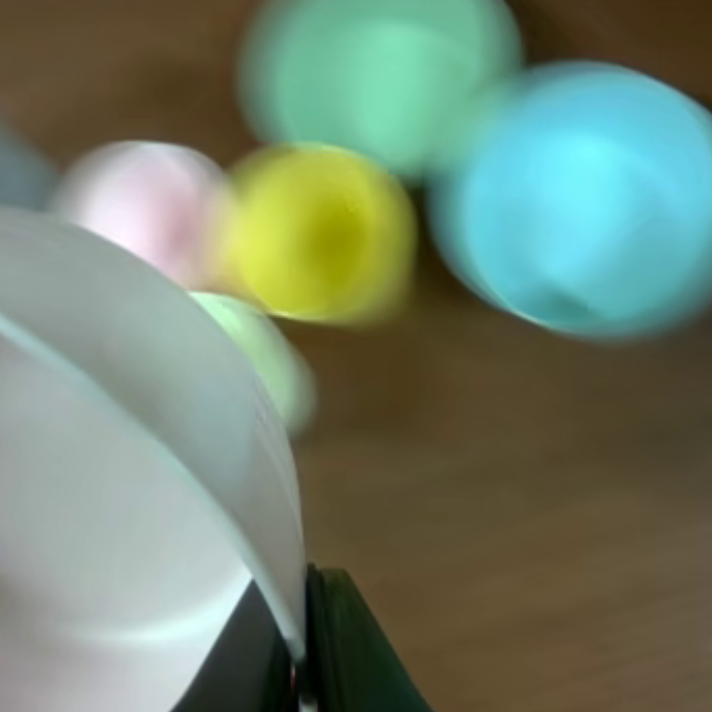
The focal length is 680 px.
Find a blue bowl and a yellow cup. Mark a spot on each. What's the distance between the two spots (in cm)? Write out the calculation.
Blue bowl: at (596, 200), depth ~ 33.6 cm
Yellow cup: at (318, 237), depth ~ 30.8 cm
Offset in the image plane ~ 14.2 cm
Depth offset = 33.6 - 30.8 = 2.8 cm
Straight-line distance = sqrt(offset in the image plane**2 + depth offset**2) = sqrt(14.2**2 + 2.8**2) = 14.5 cm
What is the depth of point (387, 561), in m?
0.340
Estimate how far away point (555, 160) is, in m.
0.343
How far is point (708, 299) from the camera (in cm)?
32.0
